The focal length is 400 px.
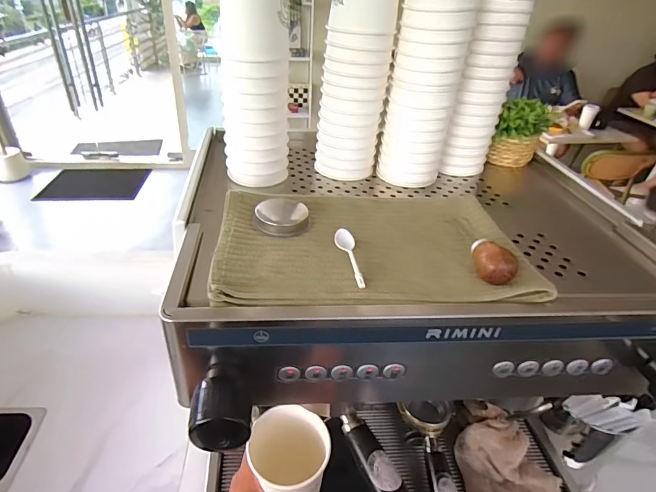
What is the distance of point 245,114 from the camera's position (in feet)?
1.62

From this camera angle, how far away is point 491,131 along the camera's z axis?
59.1 cm

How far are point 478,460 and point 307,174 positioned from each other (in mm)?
469

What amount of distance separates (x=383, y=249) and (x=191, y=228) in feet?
0.68

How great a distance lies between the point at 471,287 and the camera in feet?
1.23

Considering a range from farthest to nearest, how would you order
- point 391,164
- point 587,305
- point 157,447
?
1. point 157,447
2. point 391,164
3. point 587,305

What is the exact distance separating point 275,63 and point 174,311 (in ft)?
1.04

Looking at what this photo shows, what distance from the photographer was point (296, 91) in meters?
0.87

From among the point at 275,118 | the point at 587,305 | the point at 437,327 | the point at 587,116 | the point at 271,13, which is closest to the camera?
the point at 437,327

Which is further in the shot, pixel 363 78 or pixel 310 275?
pixel 363 78

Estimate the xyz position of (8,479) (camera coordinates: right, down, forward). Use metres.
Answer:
(-0.515, 0.376, 0.589)

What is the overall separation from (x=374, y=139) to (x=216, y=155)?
0.24m

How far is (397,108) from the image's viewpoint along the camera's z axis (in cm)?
54.0

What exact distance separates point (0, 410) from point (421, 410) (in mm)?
725

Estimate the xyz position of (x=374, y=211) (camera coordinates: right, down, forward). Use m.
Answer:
(0.055, -0.042, 0.480)

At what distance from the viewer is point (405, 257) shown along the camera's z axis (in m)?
0.41

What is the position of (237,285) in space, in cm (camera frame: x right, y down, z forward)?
(-8.2, 3.5, 34.7)

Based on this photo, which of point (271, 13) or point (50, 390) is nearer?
point (271, 13)

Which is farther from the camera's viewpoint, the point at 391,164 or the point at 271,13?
the point at 391,164

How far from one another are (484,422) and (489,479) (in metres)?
0.08

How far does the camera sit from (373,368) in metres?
0.37

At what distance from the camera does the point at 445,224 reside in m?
0.46

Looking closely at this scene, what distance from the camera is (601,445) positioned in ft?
2.00
